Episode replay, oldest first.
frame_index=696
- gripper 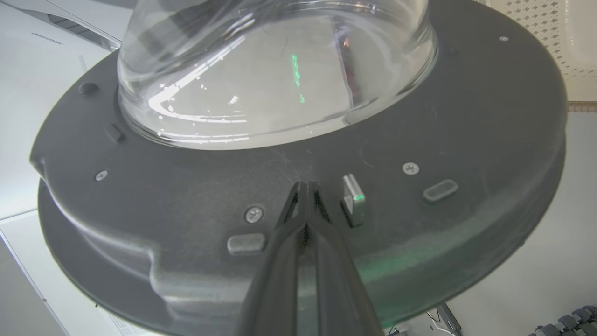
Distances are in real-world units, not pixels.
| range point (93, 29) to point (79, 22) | 1.8 cm |
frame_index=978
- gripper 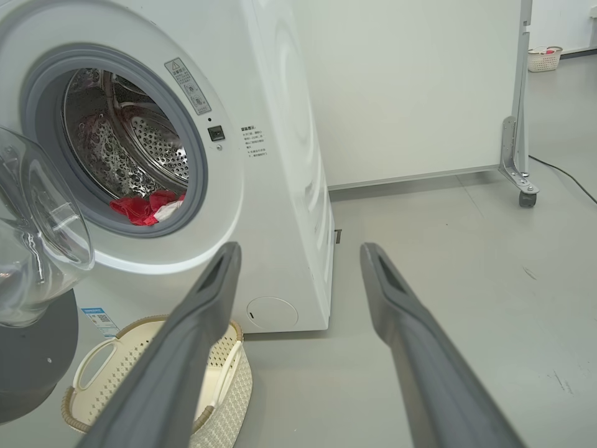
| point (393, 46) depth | 87.4 cm |
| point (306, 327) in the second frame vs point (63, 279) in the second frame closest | point (63, 279) in the second frame |
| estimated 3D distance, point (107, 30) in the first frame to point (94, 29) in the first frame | 1.2 cm |
